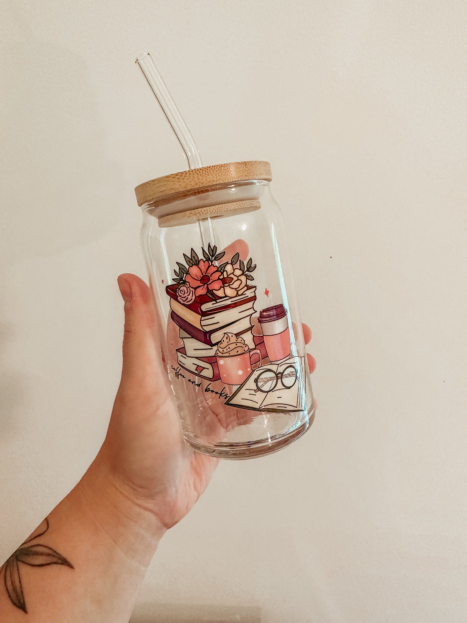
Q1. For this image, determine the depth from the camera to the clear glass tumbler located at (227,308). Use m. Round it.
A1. 0.30 m.

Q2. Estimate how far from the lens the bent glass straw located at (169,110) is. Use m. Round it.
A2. 0.33 m.

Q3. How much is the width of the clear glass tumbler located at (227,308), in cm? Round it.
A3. 7 cm.

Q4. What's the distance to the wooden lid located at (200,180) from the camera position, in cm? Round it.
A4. 29 cm.

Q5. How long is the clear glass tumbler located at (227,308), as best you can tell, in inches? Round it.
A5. 6 in.

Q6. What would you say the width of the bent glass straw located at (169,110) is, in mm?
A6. 7 mm.

